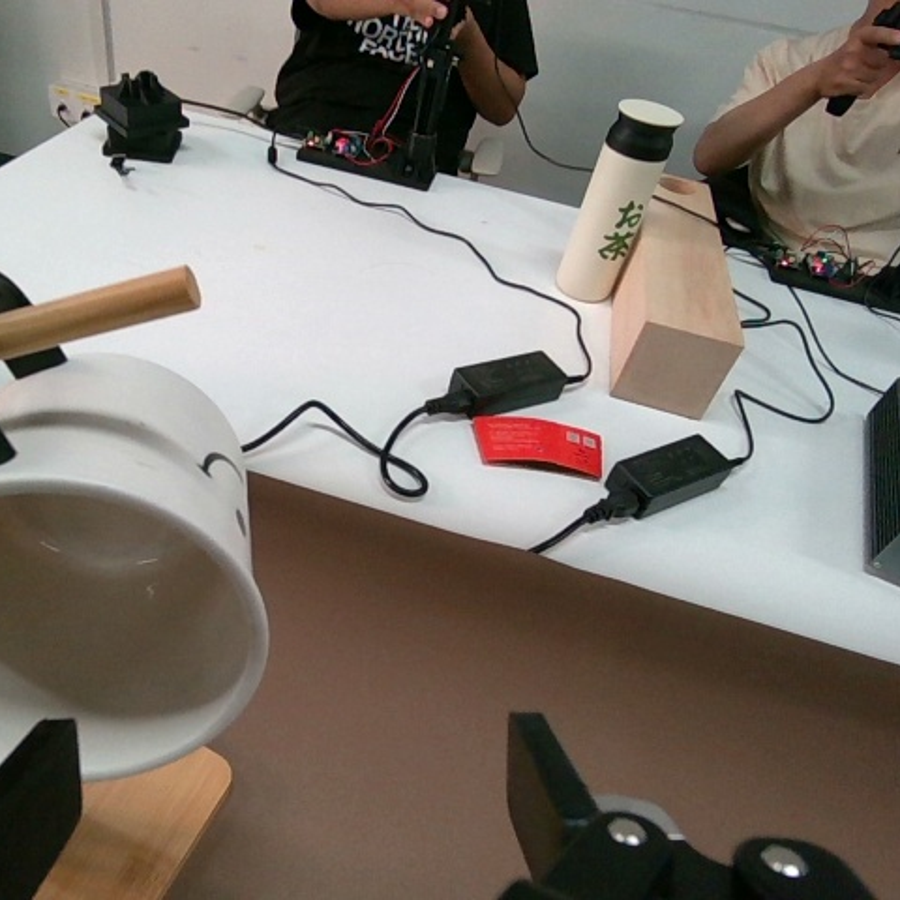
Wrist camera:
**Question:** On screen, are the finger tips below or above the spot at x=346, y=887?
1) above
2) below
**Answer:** 1

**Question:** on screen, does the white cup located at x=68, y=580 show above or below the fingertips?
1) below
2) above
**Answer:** 2

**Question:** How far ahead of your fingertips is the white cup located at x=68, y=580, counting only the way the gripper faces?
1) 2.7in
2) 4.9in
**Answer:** 1

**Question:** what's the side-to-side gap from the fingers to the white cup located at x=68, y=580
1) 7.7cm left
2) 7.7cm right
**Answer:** 1

